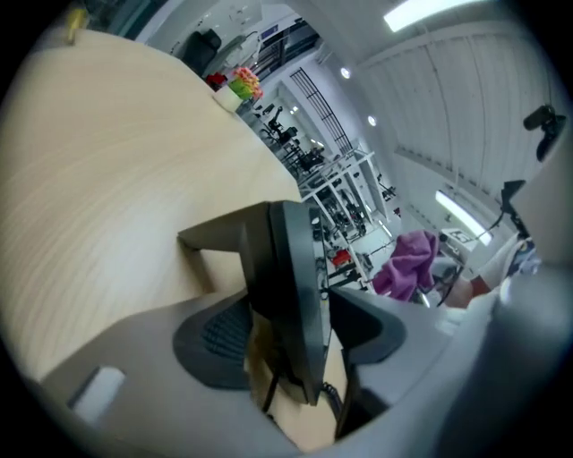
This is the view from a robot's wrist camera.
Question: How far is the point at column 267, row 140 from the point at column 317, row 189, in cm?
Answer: About 290.6 cm

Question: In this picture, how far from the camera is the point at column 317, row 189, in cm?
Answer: About 225.8 cm

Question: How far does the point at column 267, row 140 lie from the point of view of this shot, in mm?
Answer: About 3897 mm

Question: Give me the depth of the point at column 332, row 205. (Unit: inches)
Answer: About 105.4 in

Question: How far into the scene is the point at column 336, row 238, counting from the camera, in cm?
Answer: About 298.5 cm

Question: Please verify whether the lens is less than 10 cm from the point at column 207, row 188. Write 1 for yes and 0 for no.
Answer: 0

